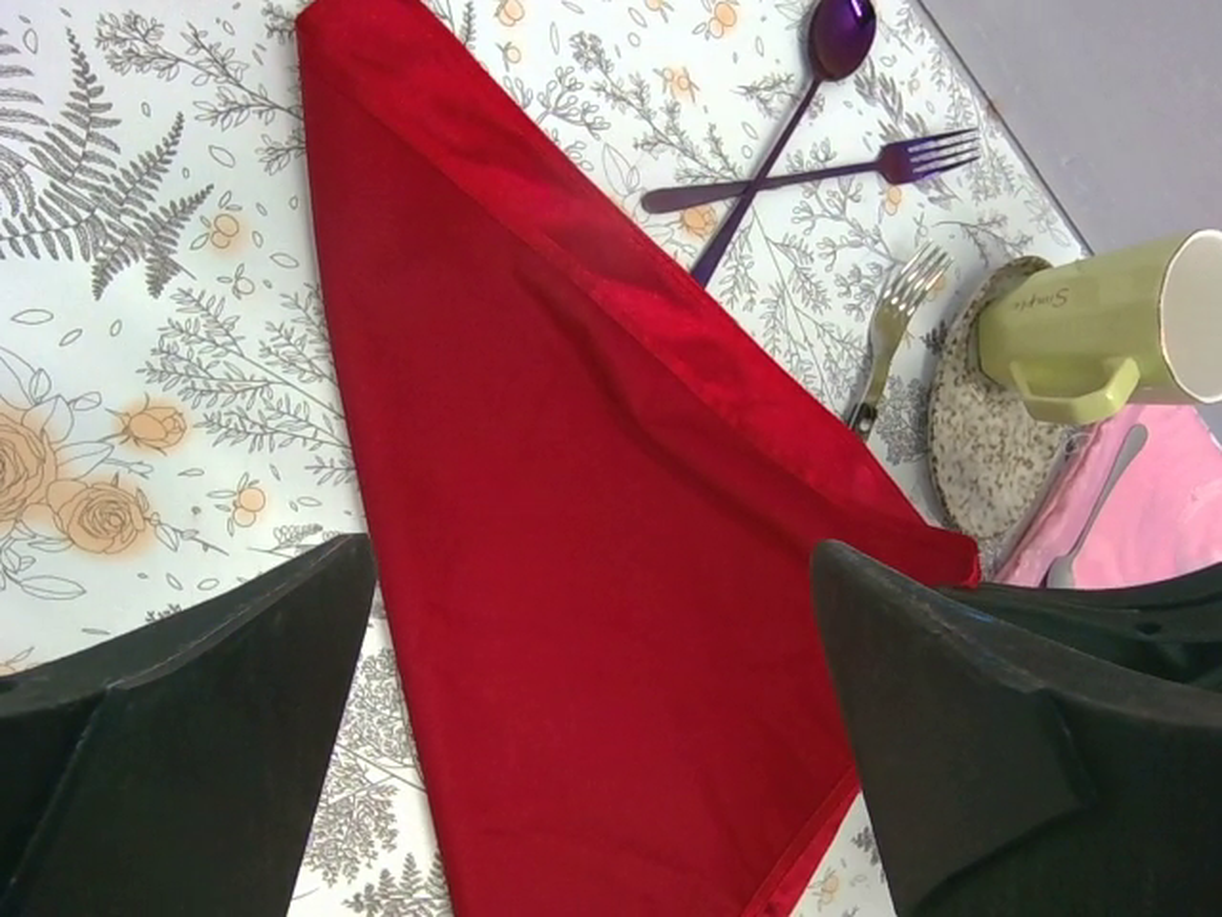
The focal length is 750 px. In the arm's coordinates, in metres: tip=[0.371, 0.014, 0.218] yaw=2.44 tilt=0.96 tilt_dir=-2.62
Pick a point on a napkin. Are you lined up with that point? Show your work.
Napkin: pixel (604, 488)
Spot straight below the gripper: (399, 509)
Offset right in the image ≈ 0.097 m
Offset up in the image ≈ 0.010 m
Image right, in the arm's axes = (cos(yaw), sin(yaw)) = (cos(2.44), sin(2.44)) = (-0.764, 0.645)
Image up, in the arm's axes = (-sin(yaw), cos(yaw)) = (-0.645, -0.764)
Move = offset right · image right + offset up · image up = 0.097 · (-0.764, 0.645) + 0.010 · (-0.645, -0.764) = (-0.081, 0.055) m
Goal = tip + move = (0.371, 0.014) + (-0.081, 0.055) = (0.290, 0.069) m
Distance to move = √((-0.081)² + 0.055²) = 0.098 m
Lined up (within 0.02 m)? 0.098 ≥ 0.02, so no
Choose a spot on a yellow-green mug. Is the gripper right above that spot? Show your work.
Yellow-green mug: pixel (1117, 329)
Spot straight below the gripper: (399, 509)
Offset right in the image ≈ 0.322 m
Offset up in the image ≈ 0.086 m
Image right, in the arm's axes = (cos(yaw), sin(yaw)) = (cos(2.44), sin(2.44)) = (-0.764, 0.645)
Image up, in the arm's axes = (-sin(yaw), cos(yaw)) = (-0.645, -0.764)
Move = offset right · image right + offset up · image up = 0.322 · (-0.764, 0.645) + 0.086 · (-0.645, -0.764) = (-0.301, 0.142) m
Goal = tip + move = (0.371, 0.014) + (-0.301, 0.142) = (0.070, 0.156) m
Distance to move = √((-0.301)² + 0.142²) = 0.333 m
Lined up (within 0.02 m)? 0.333 ≥ 0.02, so no
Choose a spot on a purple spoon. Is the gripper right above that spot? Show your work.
Purple spoon: pixel (837, 37)
Spot straight below the gripper: (399, 509)
Offset right in the image ≈ 0.223 m
Offset up in the image ≈ 0.249 m
Image right, in the arm's axes = (cos(yaw), sin(yaw)) = (cos(2.44), sin(2.44)) = (-0.764, 0.645)
Image up, in the arm's axes = (-sin(yaw), cos(yaw)) = (-0.645, -0.764)
Move = offset right · image right + offset up · image up = 0.223 · (-0.764, 0.645) + 0.249 · (-0.645, -0.764) = (-0.331, -0.046) m
Goal = tip + move = (0.371, 0.014) + (-0.331, -0.046) = (0.040, -0.032) m
Distance to move = √((-0.331)² + (-0.046)²) = 0.334 m
Lined up (within 0.02 m)? 0.334 ≥ 0.02, so no
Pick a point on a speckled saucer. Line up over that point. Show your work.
Speckled saucer: pixel (995, 457)
Spot straight below the gripper: (399, 509)
Offset right in the image ≈ 0.361 m
Offset up in the image ≈ 0.026 m
Image right, in the arm's axes = (cos(yaw), sin(yaw)) = (cos(2.44), sin(2.44)) = (-0.764, 0.645)
Image up, in the arm's axes = (-sin(yaw), cos(yaw)) = (-0.645, -0.764)
Move = offset right · image right + offset up · image up = 0.361 · (-0.764, 0.645) + 0.026 · (-0.645, -0.764) = (-0.293, 0.213) m
Goal = tip + move = (0.371, 0.014) + (-0.293, 0.213) = (0.078, 0.227) m
Distance to move = √((-0.293)² + 0.213²) = 0.362 m
Lined up before the move (within 0.02 m)? 0.362 ≥ 0.02, so no
